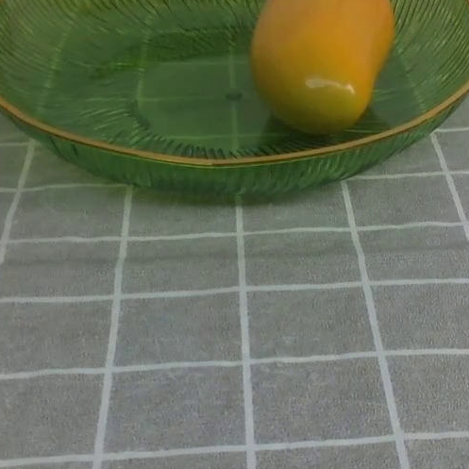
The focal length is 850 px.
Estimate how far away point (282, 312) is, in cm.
31.8
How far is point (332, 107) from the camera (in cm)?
36.8
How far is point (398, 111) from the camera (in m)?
0.42
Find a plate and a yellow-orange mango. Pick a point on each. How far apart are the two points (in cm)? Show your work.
Plate: at (108, 60), depth ≈ 45.8 cm
Yellow-orange mango: at (323, 32), depth ≈ 37.3 cm
Gap across the image ≈ 11.2 cm
Depth gap = 45.8 − 37.3 = 8.5 cm
Total distance = √(gap across the image² + depth gap²) = √(11.2² + 8.5²) = 14.1 cm
